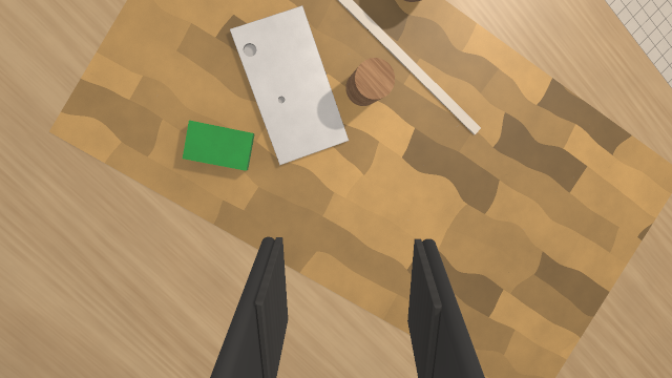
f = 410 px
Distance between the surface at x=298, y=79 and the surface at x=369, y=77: 8.8cm
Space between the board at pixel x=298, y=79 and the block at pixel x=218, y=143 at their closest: 1.5cm
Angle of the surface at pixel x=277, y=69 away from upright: 90 deg
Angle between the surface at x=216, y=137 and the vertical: 90 deg
